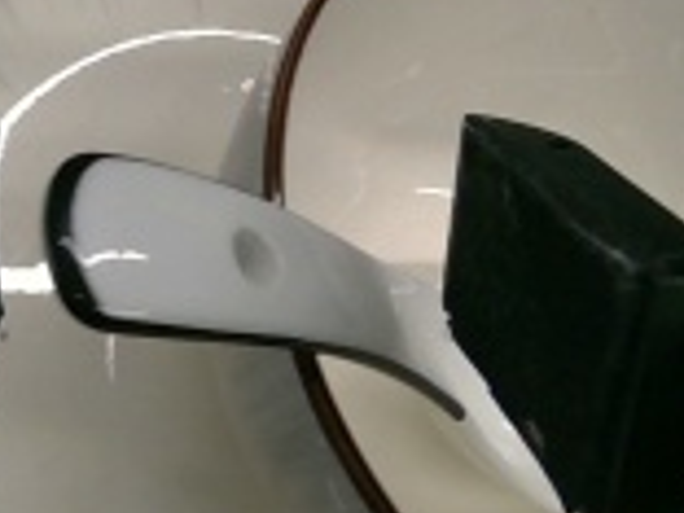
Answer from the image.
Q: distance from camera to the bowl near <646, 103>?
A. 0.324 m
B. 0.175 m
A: B. 0.175 m
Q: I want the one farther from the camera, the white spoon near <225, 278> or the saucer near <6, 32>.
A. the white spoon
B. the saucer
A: B. the saucer
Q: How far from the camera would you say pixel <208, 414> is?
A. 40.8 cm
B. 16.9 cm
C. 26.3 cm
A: B. 16.9 cm
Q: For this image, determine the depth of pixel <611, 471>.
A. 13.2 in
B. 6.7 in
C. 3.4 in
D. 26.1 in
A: C. 3.4 in
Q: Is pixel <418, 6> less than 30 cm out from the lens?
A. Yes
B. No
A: A. Yes
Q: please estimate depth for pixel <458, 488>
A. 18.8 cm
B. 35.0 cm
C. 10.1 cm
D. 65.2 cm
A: A. 18.8 cm
